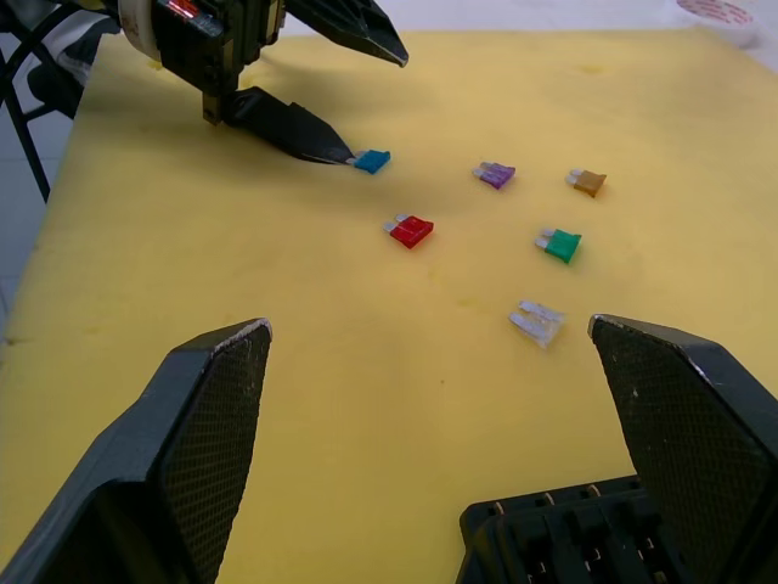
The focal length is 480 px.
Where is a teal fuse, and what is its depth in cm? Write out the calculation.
Location: (371, 159)
Edge pixels: (348, 162), (388, 162)
Apparent span = 388 - 348 = 40 px
True span ~ 2.1 cm
Distance from the camera = focal length * true span / apparent span = 480 * 2.1 / 40 = 25.2 cm
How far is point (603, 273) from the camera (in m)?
0.210
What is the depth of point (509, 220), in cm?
22.9
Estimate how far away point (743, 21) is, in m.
0.501
